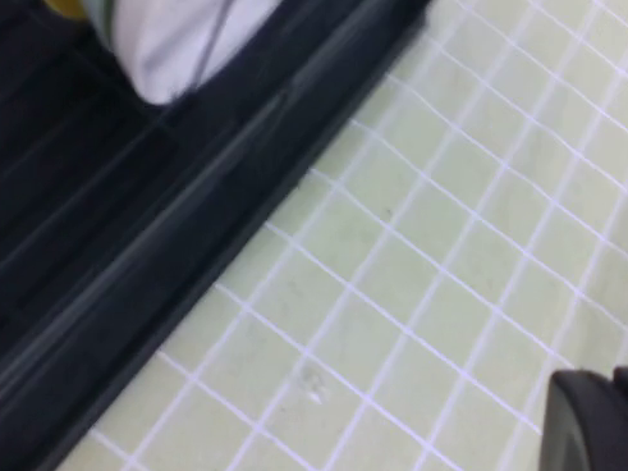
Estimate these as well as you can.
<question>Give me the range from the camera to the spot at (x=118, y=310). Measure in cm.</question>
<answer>Roughly 37.0 centimetres.</answer>
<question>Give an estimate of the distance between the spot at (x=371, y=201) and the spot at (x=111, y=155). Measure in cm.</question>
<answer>Roughly 15.3 centimetres.</answer>
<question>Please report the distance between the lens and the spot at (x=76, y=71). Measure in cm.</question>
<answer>Roughly 40.7 centimetres.</answer>
